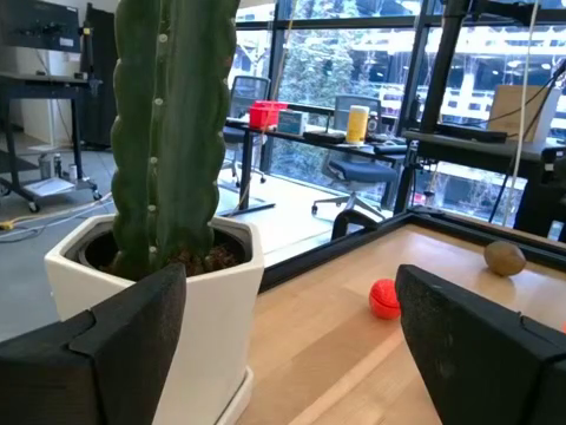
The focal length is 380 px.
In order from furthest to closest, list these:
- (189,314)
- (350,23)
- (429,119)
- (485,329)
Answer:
(350,23) > (429,119) > (189,314) > (485,329)

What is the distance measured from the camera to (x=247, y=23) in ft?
13.50

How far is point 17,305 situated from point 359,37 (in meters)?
3.43

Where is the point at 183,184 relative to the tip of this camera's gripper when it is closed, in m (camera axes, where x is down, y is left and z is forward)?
(-0.037, 0.062, 0.114)

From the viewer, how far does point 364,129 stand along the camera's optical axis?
2.08m

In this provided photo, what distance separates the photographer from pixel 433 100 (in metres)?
1.03

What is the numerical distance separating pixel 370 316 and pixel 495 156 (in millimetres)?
719

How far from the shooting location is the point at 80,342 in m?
0.06

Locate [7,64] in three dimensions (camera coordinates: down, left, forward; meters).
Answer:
(-1.542, 2.867, 3.768)

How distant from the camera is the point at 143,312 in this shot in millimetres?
74

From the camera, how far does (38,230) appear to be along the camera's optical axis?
243.7 centimetres

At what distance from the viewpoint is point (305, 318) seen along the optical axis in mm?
426

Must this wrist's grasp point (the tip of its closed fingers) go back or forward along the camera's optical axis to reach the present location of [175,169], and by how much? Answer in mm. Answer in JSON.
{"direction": "forward", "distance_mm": 106}

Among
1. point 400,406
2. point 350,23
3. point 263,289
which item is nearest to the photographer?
point 400,406

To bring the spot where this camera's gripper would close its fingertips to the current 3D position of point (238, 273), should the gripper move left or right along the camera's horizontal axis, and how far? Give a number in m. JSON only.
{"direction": "left", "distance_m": 0.029}

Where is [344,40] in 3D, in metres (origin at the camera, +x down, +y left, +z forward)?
(-1.636, -0.583, 3.687)

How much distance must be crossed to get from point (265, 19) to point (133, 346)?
444.0 cm

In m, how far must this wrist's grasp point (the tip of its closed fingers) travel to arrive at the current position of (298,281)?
0.40

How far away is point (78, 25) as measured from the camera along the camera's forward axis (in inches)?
104.41

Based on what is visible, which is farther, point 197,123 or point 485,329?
point 197,123

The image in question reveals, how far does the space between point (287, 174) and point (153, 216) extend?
375.8cm

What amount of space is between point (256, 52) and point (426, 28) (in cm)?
171.6

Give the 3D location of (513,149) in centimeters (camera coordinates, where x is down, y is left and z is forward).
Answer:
(-15.0, -54.8, 94.2)

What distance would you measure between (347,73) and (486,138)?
115.44 inches

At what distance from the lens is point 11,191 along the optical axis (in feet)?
9.96

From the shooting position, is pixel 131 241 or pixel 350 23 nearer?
pixel 131 241

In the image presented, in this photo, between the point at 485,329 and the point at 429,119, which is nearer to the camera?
the point at 485,329
